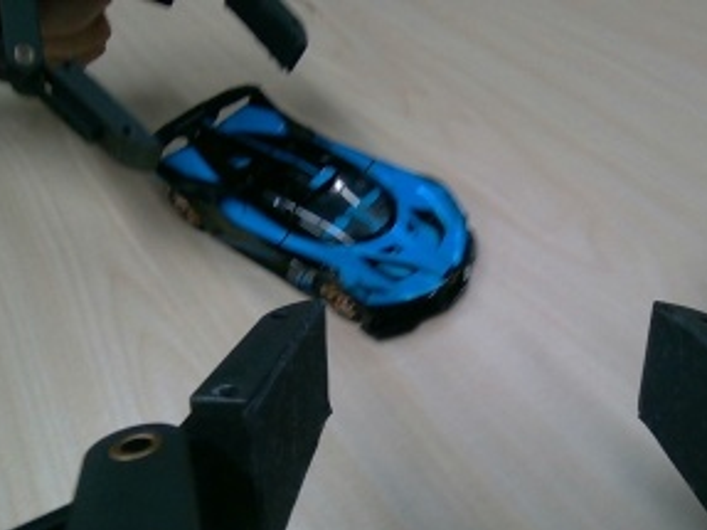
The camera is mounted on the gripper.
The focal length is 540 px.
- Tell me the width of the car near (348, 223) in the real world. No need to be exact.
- about 6cm
